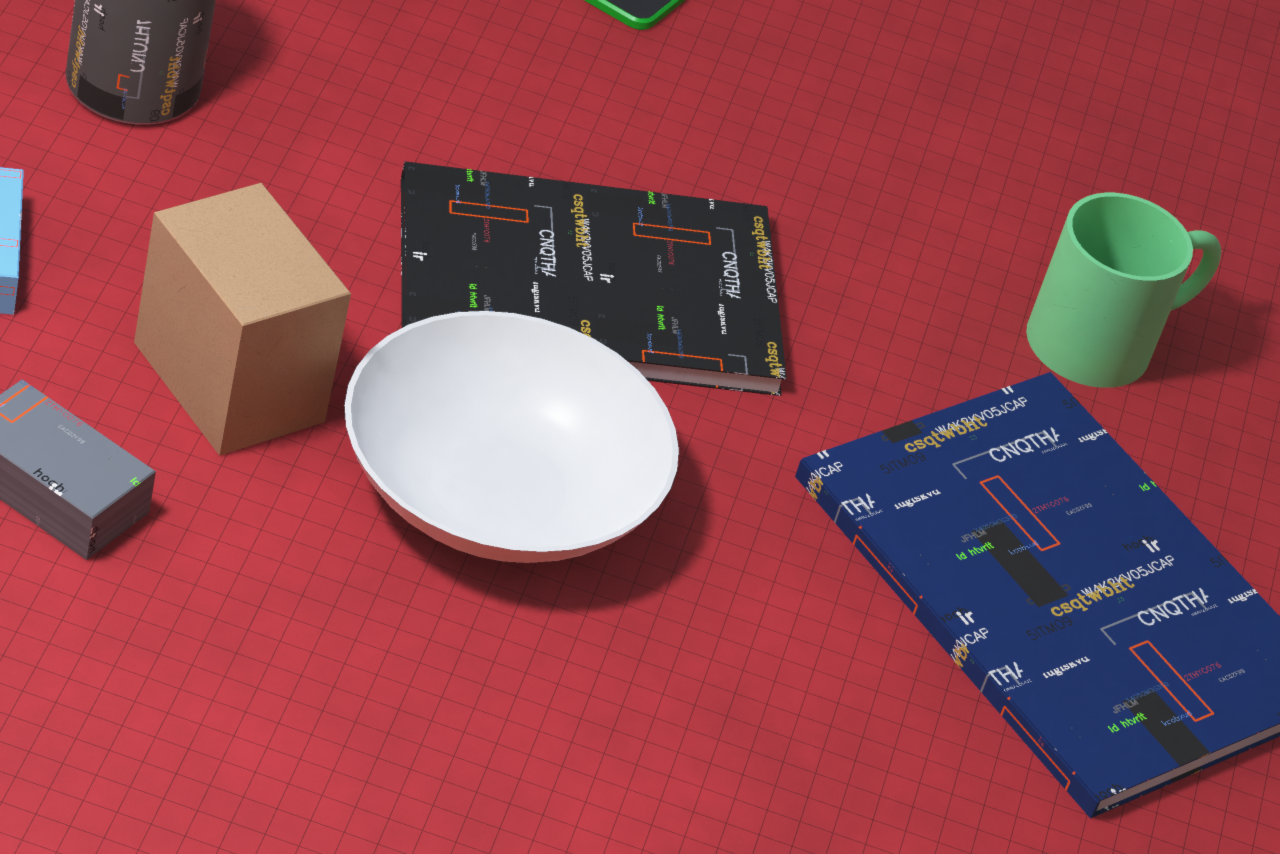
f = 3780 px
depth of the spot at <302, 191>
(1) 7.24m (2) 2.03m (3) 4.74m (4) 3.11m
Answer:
2
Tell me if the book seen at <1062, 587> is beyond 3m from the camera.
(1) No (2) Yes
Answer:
1
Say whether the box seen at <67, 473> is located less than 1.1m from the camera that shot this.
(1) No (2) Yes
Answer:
1
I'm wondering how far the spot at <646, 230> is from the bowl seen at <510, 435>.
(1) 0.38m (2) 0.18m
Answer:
2
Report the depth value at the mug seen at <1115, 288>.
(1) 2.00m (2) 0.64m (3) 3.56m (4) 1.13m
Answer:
1
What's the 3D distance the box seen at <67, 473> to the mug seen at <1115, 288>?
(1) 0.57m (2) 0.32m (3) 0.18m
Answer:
1
